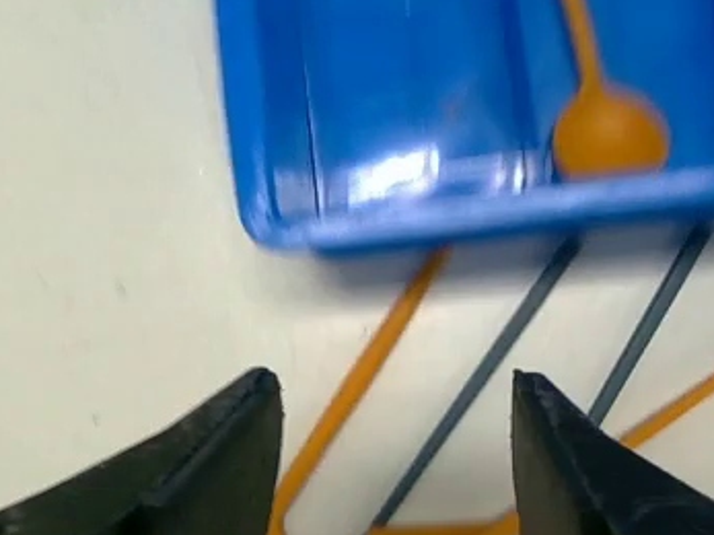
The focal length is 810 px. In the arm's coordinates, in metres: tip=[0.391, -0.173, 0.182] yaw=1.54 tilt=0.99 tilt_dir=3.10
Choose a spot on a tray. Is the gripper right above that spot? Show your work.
Tray: at (400, 73)
Spot straight below the gripper: (407, 386)
Error right in the image ~ -0.004 m
Error up in the image ~ 0.120 m
Image right, in the arm's axes = (cos(yaw), sin(yaw)) = (cos(1.54), sin(1.54)) = (0.031, 1.000)
Image up, in the arm's axes = (-sin(yaw), cos(yaw)) = (-1.000, 0.031)
Move = error right * image right + error up * image up = -0.004 * (0.031, 1.000) + 0.120 * (-1.000, 0.031) = (-0.120, 0.000) m
Goal = tip + move = (0.391, -0.173) + (-0.120, 0.000) = (0.271, -0.173) m
Distance to move = sqrt((-0.120)**2 + 0.000**2) = 0.120 m
Lined up (within 0.02 m)? 0.120 >= 0.02, so no
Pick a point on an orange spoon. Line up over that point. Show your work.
Orange spoon: at (610, 130)
Spot straight below the gripper: (407, 386)
Error right in the image ~ 0.074 m
Error up in the image ~ 0.093 m
Image right, in the arm's axes = (cos(yaw), sin(yaw)) = (cos(1.54), sin(1.54)) = (0.031, 1.000)
Image up, in the arm's axes = (-sin(yaw), cos(yaw)) = (-1.000, 0.031)
Move = error right * image right + error up * image up = 0.074 * (0.031, 1.000) + 0.093 * (-1.000, 0.031) = (-0.091, 0.077) m
Goal = tip + move = (0.391, -0.173) + (-0.091, 0.077) = (0.300, -0.096) m
Distance to move = sqrt((-0.091)**2 + 0.077**2) = 0.119 m
Lined up before the move (within 0.02 m)? 0.119 >= 0.02, so no
